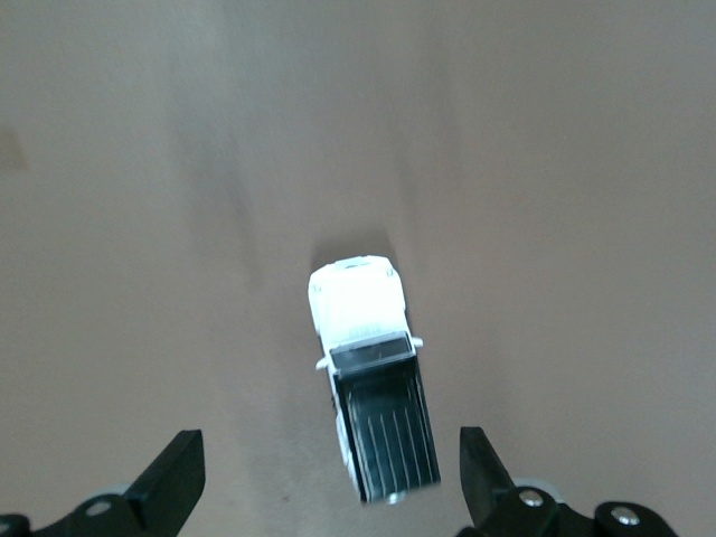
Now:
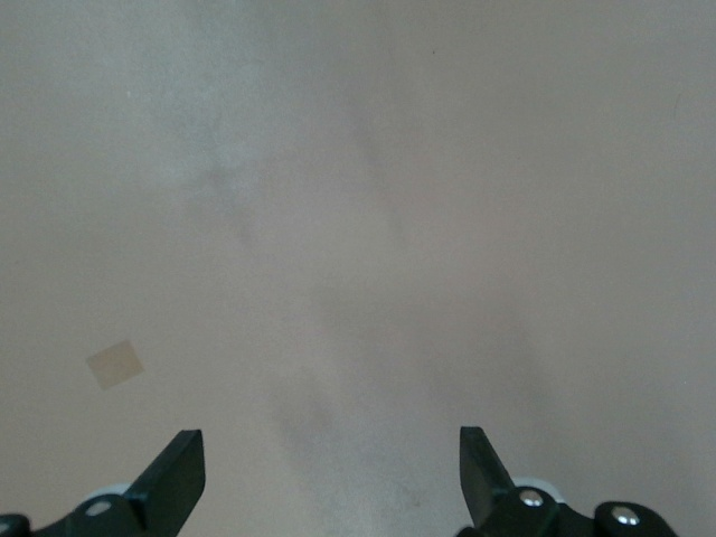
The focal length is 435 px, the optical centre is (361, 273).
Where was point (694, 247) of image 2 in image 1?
[681, 154]
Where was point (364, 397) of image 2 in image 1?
[290, 250]
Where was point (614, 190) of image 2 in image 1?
[607, 72]
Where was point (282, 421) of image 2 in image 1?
[190, 260]
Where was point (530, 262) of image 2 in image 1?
[503, 133]
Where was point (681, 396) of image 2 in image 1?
[641, 316]
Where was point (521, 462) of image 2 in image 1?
[458, 359]
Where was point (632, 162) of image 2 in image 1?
[632, 44]
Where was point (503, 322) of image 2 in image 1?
[463, 195]
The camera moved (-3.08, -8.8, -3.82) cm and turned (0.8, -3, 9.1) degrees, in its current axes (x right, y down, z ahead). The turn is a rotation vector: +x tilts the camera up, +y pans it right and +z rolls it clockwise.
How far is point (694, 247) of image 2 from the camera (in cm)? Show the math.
Match in image 1: (681, 154)
Lens distortion: small
Corrected for the turn = (681, 154) rotated by (-0.8, 3, -9.1) degrees = (692, 103)
Parallax in y = 103 - 247 = -144 px
Pixels from centre = 103 - 273 = -170 px
Depth = (focal length * move down - pixels from centre * move ahead) / parallax = (435 * (-8.8) - (-170) * (-3.82)) / (-144) = (-3828 - 649.4) / (-144) = -4477.4 / (-144) = 31.1 cm
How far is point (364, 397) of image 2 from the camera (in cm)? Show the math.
Match in image 1: (290, 250)
Lens distortion: small
Corrected for the turn = (290, 250) rotated by (-0.8, 3, -9.1) degrees = (311, 266)
Parallax in y = 266 - 397 = -131 px
Pixels from centre = 266 - 273 = -7 px
Depth = (focal length * move down - pixels from centre * move ahead) / parallax = (435 * (-8.8) - (-7) * (-3.82)) / (-131) = (-3828 - 26.74) / (-131) = -3854.74 / (-131) = 29.4 cm
